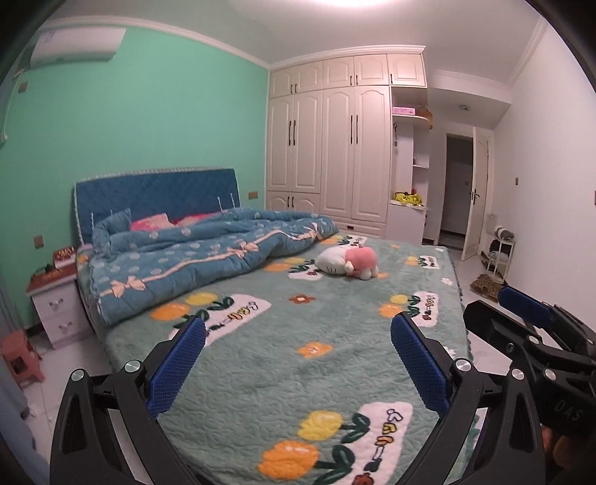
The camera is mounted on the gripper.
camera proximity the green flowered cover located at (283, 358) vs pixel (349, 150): the green flowered cover located at (283, 358)
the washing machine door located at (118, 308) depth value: can't see any washing machine door
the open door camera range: 9.0ft
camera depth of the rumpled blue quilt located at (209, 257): 3.1ft
